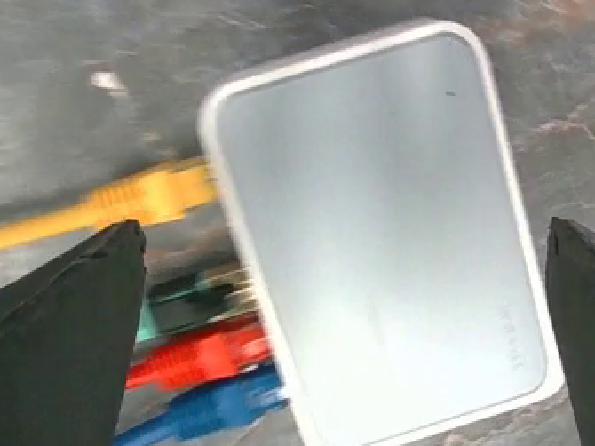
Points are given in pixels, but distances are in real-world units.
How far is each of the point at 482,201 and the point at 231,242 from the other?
0.224ft

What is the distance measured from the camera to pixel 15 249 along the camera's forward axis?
0.688ft

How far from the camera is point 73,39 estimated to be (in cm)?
19.3

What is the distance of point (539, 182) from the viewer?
0.209 metres

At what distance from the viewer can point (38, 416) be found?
0.104 meters

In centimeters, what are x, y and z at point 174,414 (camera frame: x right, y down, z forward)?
(-3.2, 5.1, 21.6)

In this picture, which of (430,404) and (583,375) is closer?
(583,375)

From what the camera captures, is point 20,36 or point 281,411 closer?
point 20,36

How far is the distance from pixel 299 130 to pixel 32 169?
0.073 metres

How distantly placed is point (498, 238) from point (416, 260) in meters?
0.021

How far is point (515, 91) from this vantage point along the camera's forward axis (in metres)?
0.201

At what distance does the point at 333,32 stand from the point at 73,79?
0.067 metres

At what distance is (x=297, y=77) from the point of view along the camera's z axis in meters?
0.177

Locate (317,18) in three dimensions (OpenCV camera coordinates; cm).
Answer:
(0.5, -5.3, 19.4)

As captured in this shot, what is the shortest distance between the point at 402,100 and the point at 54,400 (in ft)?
0.343

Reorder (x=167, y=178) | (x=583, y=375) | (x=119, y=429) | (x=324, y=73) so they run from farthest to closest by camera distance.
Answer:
(x=119, y=429), (x=167, y=178), (x=324, y=73), (x=583, y=375)

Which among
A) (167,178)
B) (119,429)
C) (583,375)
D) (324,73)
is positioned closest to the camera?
(583,375)

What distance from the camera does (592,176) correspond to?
20.9 centimetres

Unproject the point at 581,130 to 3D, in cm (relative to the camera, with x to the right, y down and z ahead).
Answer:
(7.9, -2.5, 20.5)

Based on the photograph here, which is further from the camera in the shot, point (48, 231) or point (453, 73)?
point (48, 231)

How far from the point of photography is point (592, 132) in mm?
205

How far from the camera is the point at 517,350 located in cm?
19.9

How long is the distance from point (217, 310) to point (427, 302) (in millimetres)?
56
